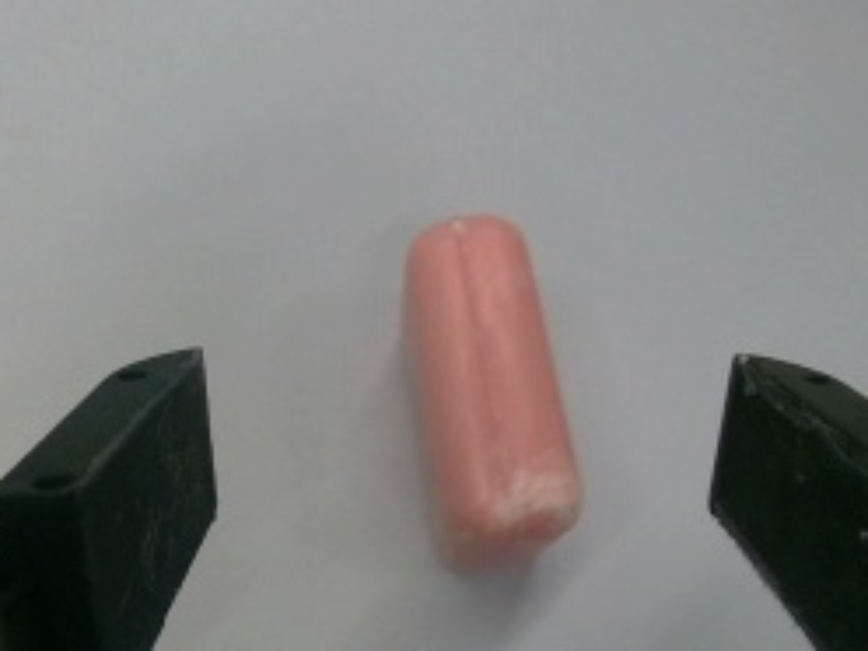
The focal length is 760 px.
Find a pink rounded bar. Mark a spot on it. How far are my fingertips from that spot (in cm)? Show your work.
Where the fingertips would meet: at (450, 387), depth ≈ 10.8 cm
Pink rounded bar: at (491, 414), depth ≈ 16.2 cm
Forward = object depth − fingertip depth = 16.2 − 10.8 = 5.4 cm
Right of the fingertips ≈ 1.1 cm
Down from the fingertips ≈ 0.3 cm
Total distance = √(forward² + right² + down²) = √(5.4² + 1.1² + 0.3²) = 5.5 cm
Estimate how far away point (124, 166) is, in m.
0.242
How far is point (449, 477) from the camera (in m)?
0.163
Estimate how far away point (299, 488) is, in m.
0.209
